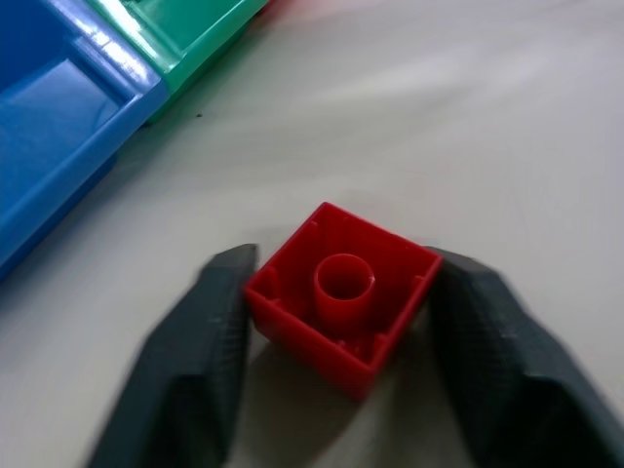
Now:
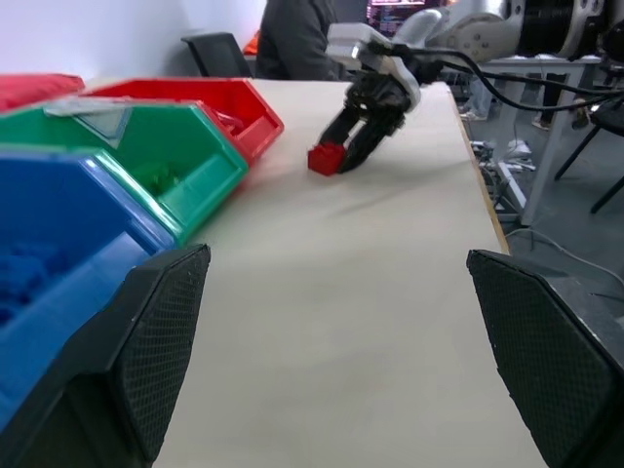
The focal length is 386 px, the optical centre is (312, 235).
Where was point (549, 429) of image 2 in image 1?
on the gripper
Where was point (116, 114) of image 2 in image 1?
out of view
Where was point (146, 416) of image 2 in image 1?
on the gripper
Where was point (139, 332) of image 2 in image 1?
on the gripper
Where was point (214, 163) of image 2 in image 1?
out of view
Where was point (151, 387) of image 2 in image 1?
on the gripper
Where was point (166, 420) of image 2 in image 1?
on the gripper
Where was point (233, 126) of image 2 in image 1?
out of view
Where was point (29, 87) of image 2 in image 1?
out of view
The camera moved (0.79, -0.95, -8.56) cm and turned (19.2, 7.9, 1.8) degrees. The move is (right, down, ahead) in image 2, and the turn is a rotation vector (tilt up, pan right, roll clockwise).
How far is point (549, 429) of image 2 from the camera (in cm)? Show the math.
Same point in image 1: it moves with the camera, so can't triangulate
Depth ≈ 6.9 cm
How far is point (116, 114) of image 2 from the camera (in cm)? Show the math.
Same point in image 1: out of view, so can't triangulate
Depth ≈ 31.3 cm
